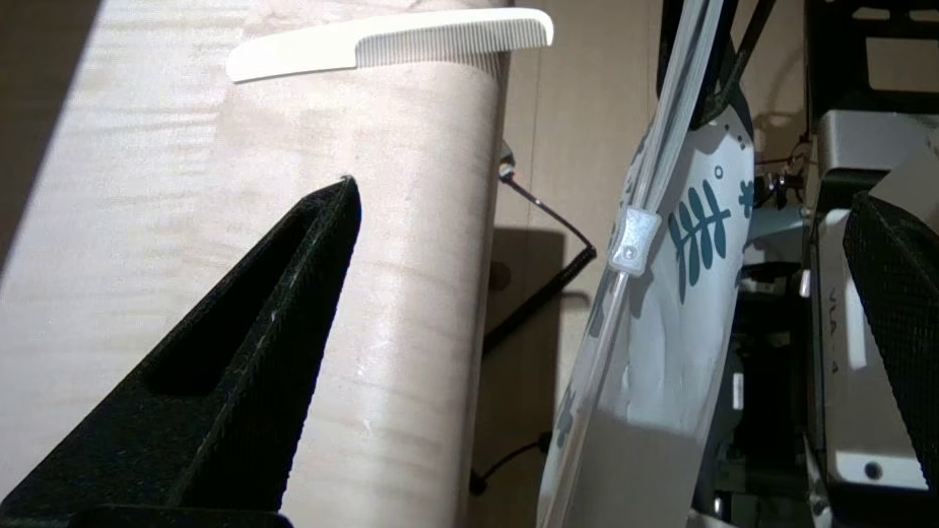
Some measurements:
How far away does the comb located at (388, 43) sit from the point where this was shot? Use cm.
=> 34.0
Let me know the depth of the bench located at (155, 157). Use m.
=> 0.321
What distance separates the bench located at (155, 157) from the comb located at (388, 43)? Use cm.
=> 12.7
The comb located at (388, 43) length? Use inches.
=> 6.7
